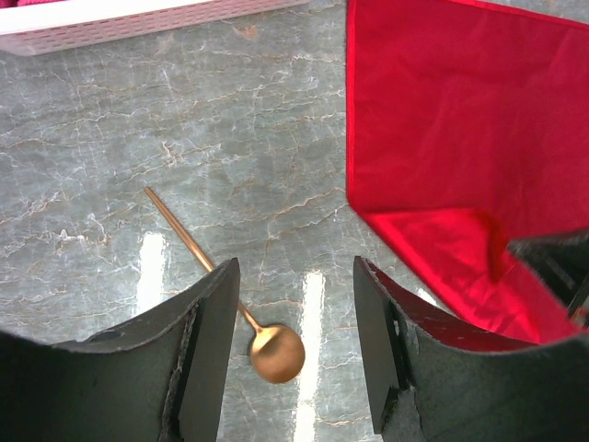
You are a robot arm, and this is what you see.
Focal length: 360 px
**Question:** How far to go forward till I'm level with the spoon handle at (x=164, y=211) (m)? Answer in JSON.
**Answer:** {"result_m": 0.13}

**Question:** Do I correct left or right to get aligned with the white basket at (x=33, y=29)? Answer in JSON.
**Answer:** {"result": "left"}

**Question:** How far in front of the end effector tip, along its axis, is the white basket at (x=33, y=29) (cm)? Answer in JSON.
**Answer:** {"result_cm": 14}

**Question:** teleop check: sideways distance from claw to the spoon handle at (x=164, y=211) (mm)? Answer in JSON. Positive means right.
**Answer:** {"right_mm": -118}

